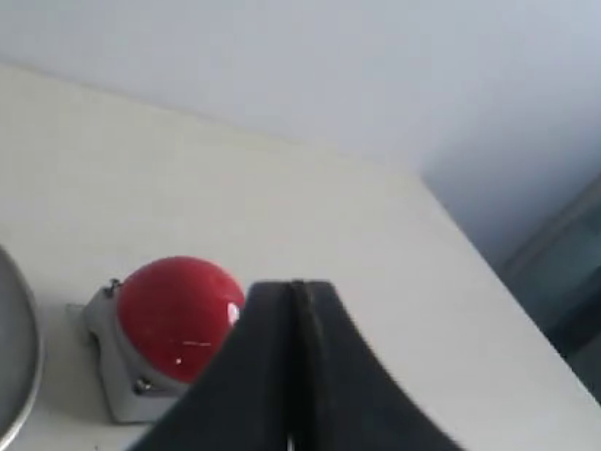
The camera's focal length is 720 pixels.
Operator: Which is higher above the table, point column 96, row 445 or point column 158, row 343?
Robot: Point column 158, row 343.
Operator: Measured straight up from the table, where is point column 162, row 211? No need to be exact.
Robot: About 0cm.
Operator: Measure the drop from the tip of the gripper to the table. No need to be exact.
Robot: About 26cm.
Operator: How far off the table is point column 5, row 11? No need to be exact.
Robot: About 5cm.
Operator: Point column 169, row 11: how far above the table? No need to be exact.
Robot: About 10cm.
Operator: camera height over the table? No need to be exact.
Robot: About 33cm.
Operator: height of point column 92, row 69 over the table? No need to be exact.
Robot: About 2cm.
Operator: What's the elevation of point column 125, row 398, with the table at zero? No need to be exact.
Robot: About 2cm.
